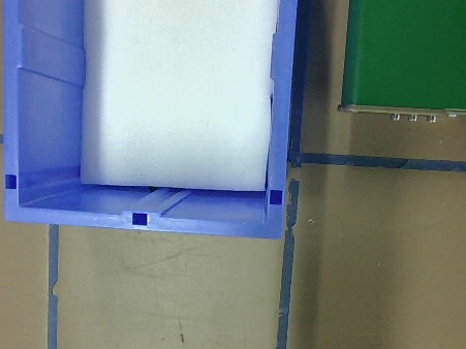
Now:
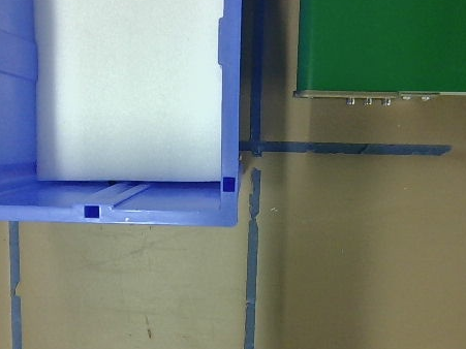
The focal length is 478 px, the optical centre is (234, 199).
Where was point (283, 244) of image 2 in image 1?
[319, 255]
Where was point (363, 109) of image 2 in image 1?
[406, 125]
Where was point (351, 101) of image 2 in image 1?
[396, 117]
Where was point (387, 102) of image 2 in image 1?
[433, 119]
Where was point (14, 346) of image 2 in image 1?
[49, 344]
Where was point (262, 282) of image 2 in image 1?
[296, 292]
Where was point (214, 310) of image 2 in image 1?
[247, 318]
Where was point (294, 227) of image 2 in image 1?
[331, 239]
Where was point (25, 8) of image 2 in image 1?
[76, 16]
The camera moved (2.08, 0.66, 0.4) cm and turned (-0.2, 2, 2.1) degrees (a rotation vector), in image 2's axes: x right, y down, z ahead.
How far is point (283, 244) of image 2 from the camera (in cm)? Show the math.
In image 1: (319, 255)
Lens distortion: small
Corrected for the turn = (319, 255) rotated by (0.2, -2, -2.1) degrees = (304, 250)
Shift in x = 304 - 283 = 21 px
Pixels from centre = 304 - 234 = 70 px
Depth = (focal length * move right - pixels from centre * move ahead) / shift = (478 * 2.08 - 70 * 0.4) / 21 = (994.24 - 28) / 21 = 966.24 / 21 = 46.0 cm
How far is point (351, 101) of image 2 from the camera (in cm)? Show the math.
In image 1: (396, 117)
Lens distortion: small
Corrected for the turn = (396, 117) rotated by (0.2, -2, -2.1) degrees = (375, 111)
Shift in x = 375 - 351 = 24 px
Pixels from centre = 375 - 234 = 141 px
Depth = (focal length * move right - pixels from centre * move ahead) / shift = (478 * 2.08 - 141 * 0.4) / 24 = (994.24 - 56.4) / 24 = 937.84 / 24 = 39.1 cm
